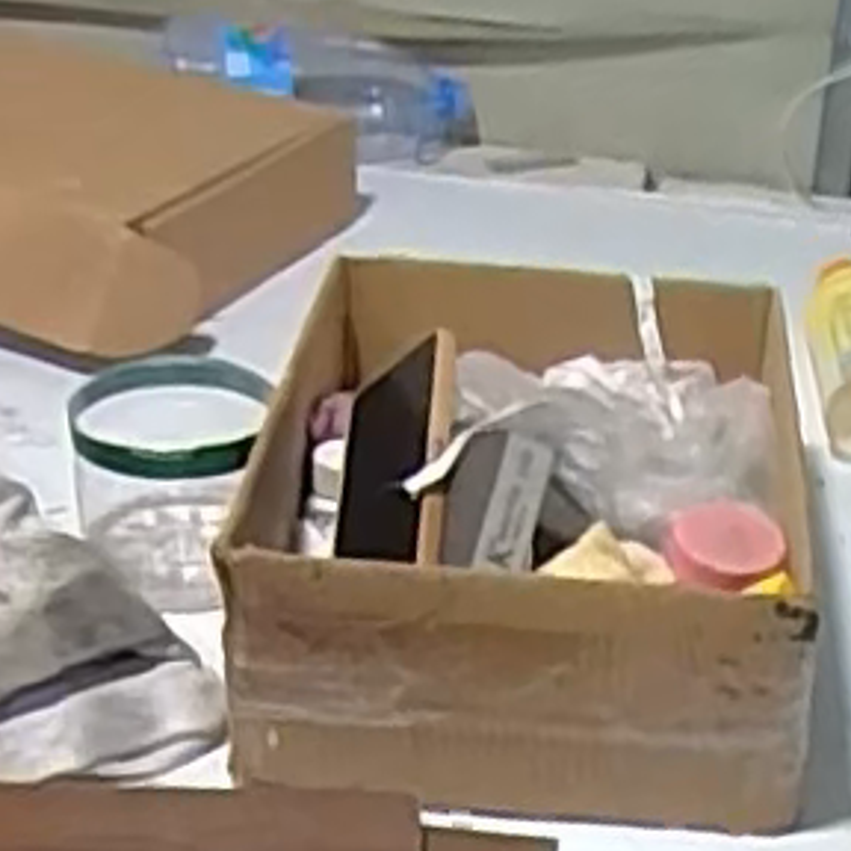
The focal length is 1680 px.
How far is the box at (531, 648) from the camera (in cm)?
83.1
